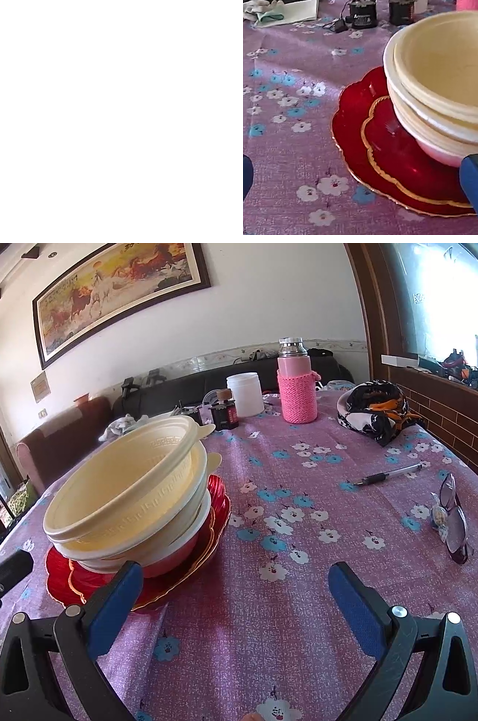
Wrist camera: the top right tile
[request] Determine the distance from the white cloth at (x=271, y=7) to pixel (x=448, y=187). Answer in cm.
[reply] 65.3 cm
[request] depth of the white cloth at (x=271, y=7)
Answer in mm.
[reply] 617 mm
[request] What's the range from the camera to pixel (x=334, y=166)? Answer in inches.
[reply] 9.0 in
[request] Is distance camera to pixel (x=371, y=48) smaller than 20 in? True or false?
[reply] True
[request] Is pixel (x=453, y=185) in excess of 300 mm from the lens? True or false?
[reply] False
